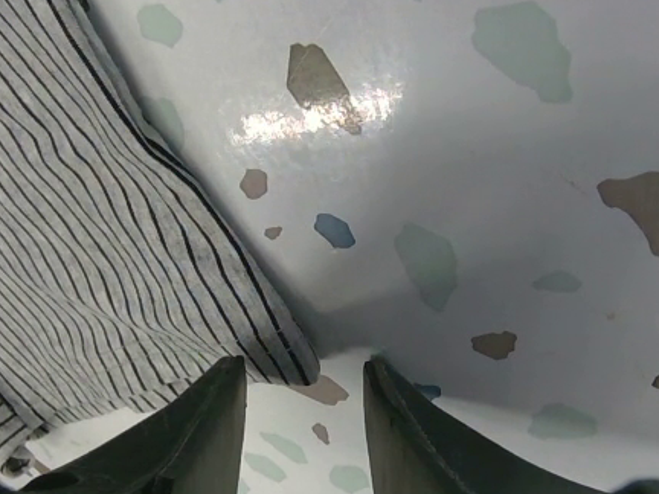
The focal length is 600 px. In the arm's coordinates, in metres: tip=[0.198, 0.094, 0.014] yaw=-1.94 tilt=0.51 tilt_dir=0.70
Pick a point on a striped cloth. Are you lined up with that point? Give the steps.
Striped cloth: at (23, 270)
Spot straight below the gripper: (313, 351)
Offset right in the picture ≈ -0.099 m
Offset up in the picture ≈ -0.002 m
Picture right, in the arm's axes = (cos(yaw), sin(yaw)) = (cos(-1.94), sin(-1.94)) = (-0.361, -0.933)
Picture up, in the arm's axes = (-sin(yaw), cos(yaw)) = (0.933, -0.361)
Move = offset right · picture right + offset up · picture up = -0.099 · (-0.361, -0.933) + (-0.002) · (0.933, -0.361) = (0.034, 0.093) m
Target = tip + move = (0.198, 0.094) + (0.034, 0.093) = (0.232, 0.187) m
Distance to move = √(0.034² + 0.093²) = 0.099 m
Lined up (within 0.02 m)? 0.099 ≥ 0.02, so no
